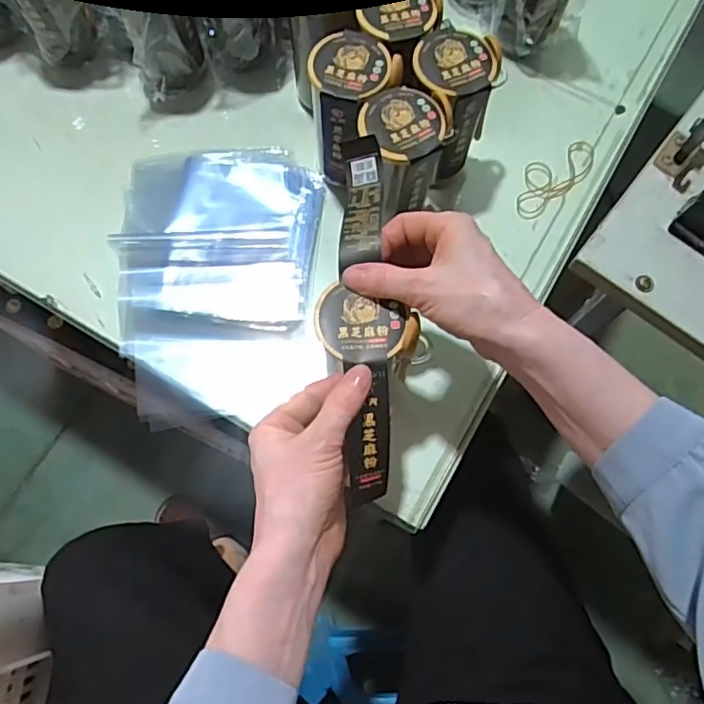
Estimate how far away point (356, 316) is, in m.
0.404
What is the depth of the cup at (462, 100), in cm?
54.0
